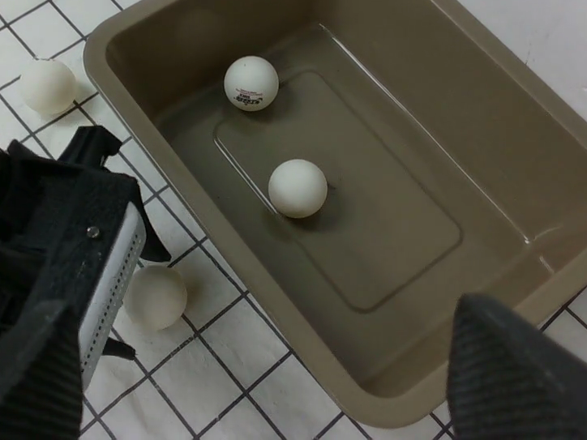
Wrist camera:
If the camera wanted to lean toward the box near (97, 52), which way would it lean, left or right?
Left.

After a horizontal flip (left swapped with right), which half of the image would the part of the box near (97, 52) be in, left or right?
Right.

